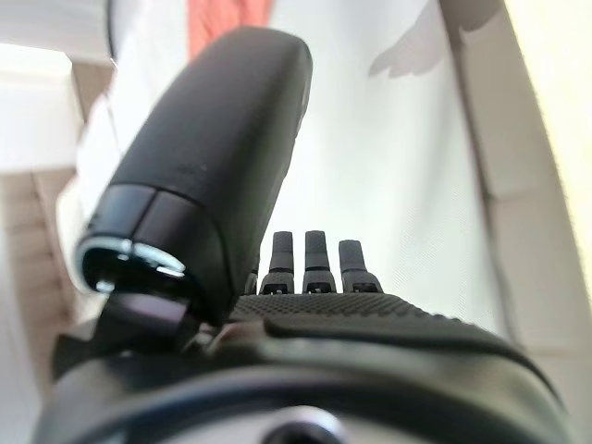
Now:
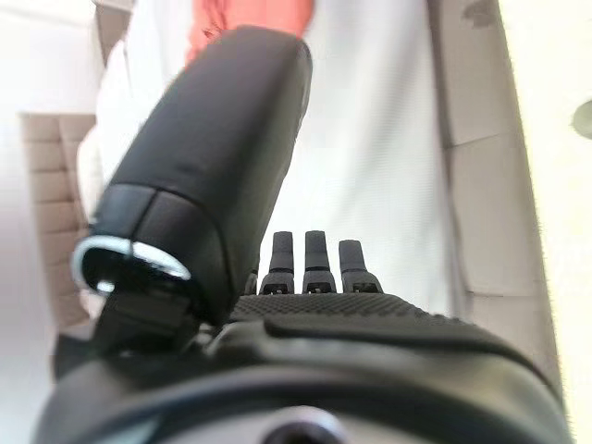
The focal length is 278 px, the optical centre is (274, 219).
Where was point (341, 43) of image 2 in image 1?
[360, 103]
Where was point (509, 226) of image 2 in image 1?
[561, 274]
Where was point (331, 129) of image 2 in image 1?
[360, 192]
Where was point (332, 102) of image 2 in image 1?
[358, 164]
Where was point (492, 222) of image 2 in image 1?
[543, 272]
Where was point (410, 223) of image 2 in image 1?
[462, 287]
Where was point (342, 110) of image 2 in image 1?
[370, 172]
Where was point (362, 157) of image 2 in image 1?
[400, 221]
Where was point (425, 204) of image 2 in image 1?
[474, 264]
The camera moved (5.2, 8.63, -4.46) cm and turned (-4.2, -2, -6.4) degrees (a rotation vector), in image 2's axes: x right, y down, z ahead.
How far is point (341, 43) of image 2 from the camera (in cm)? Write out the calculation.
In image 1: (360, 103)
Lens distortion: small
Without the rotation = (360, 103) rotated by (4.2, 2, 6.4) degrees = (388, 88)
Shift in x = 388 - 341 = 47 px
Pixels from centre = 388 - 274 = 114 px
Depth = (focal length · move right - pixels from centre · move ahead) / shift = (278 · 5.2 - 114 · (-4.46)) / 47 = (1445.6 - (-508.44)) / 47 = 1954.04 / 47 = 41.6 cm
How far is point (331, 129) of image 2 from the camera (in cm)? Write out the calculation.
In image 1: (360, 192)
Lens distortion: small
Without the rotation = (360, 192) rotated by (4.2, 2, 6.4) degrees = (375, 181)
Shift in y = 181 - 129 = 52 px
Pixels from centre = 181 - 219 = -38 px
Depth = (focal length · move down - pixels from centre · move ahead) / shift = (278 · 8.63 - (-38) · (-4.46)) / 52 = (2399.14 - 169.48) / 52 = 2229.66 / 52 = 42.9 cm
